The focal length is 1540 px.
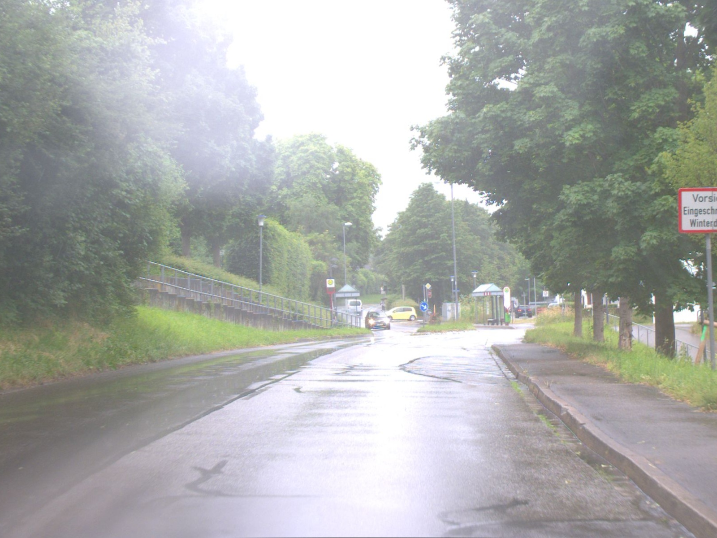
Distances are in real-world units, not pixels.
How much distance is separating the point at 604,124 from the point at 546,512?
68.7ft

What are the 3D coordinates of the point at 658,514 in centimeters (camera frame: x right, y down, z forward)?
(183, 149, 939)

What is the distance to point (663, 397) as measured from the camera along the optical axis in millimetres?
17583

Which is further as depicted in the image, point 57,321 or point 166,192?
point 166,192

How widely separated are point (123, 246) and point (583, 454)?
19.2m

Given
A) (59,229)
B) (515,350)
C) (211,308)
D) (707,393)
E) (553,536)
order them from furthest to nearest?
1. (211,308)
2. (515,350)
3. (59,229)
4. (707,393)
5. (553,536)

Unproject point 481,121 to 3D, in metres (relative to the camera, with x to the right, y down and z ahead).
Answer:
(2.54, -3.02, 31.66)

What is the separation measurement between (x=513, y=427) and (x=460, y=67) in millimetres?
20282

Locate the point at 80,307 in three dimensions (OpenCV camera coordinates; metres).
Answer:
(-5.51, 0.76, 30.48)

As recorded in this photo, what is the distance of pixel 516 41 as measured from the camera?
1221 inches

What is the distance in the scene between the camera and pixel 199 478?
1067cm

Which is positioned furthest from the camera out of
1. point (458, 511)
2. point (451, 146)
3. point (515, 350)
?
point (515, 350)

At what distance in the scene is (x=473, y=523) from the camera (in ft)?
28.4

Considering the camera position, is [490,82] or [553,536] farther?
[490,82]

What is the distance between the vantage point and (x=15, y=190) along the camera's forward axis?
21641 mm

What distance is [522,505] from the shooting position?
9.59 meters

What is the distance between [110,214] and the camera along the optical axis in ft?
92.2

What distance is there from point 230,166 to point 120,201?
23.9 metres

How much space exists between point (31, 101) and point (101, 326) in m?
9.89

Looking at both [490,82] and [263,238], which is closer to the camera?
[490,82]

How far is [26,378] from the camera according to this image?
20.9 metres

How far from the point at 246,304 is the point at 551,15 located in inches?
999

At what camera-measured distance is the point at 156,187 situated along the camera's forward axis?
32506 mm
